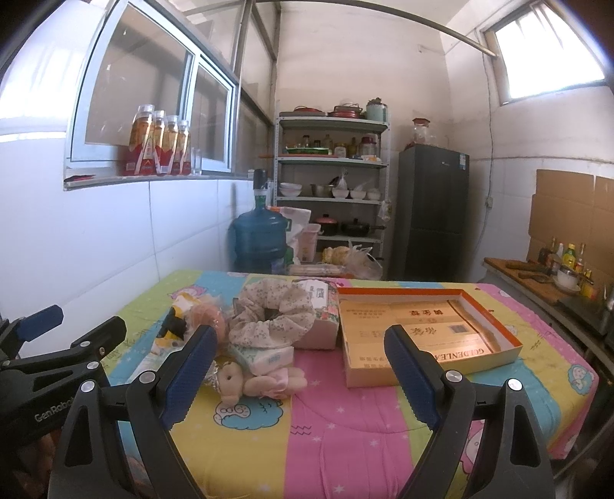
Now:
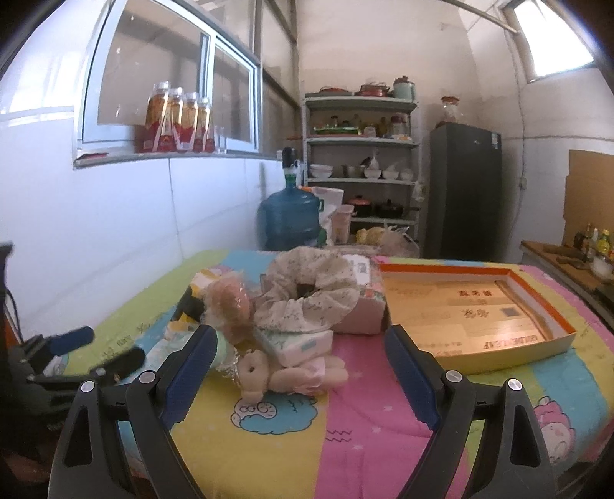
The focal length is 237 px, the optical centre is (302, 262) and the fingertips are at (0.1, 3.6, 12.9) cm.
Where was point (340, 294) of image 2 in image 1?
[299, 317]
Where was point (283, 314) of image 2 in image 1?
[253, 333]
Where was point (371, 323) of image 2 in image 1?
[327, 341]
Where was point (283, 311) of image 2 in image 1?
[253, 331]
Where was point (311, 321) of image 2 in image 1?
[276, 339]
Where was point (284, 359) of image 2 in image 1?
[255, 369]
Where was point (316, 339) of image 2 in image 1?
[280, 353]
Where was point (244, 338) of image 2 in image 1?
[220, 354]
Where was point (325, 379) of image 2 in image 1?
[288, 385]
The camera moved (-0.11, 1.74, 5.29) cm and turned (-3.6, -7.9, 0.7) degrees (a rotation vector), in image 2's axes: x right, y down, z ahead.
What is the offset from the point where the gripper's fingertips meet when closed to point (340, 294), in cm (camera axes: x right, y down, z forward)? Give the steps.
Match in image 1: (299, 317)
Lens distortion: small
Corrected for the turn = (299, 317) rotated by (3.6, 7.9, -0.7) degrees = (332, 302)
Shift in x = 332 - 340 = -8 px, too small to triangulate
Depth by eye ≈ 21.7 cm
Right of the camera = (x - centre x) · depth / focal length = (340 - 302) · 21.7 / 237 = 3.5 cm
Down from the camera = (y - centre y) · depth / focal length = (294 - 262) · 21.7 / 237 = 2.9 cm
Offset = (right, down, depth) - fingertips = (3.5, 2.9, 21.7) - (0.1, 3.6, 12.9) = (3.4, -0.7, 8.8) cm
Between the fingers? no
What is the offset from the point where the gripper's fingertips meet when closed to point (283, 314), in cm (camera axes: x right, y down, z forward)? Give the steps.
Match in image 1: (253, 333)
Lens distortion: small
Corrected for the turn = (253, 333) rotated by (3.6, 7.9, -0.7) degrees = (288, 316)
Shift in x = 288 - 283 = 5 px, too small to triangulate
Depth by eye ≈ 21.3 cm
Right of the camera = (x - centre x) · depth / focal length = (283 - 302) · 21.3 / 237 = -1.7 cm
Down from the camera = (y - centre y) · depth / focal length = (314 - 262) · 21.3 / 237 = 4.7 cm
Offset = (right, down, depth) - fingertips = (-1.7, 4.7, 21.3) - (0.1, 3.6, 12.9) = (-1.8, 1.1, 8.4) cm
Between the fingers? no
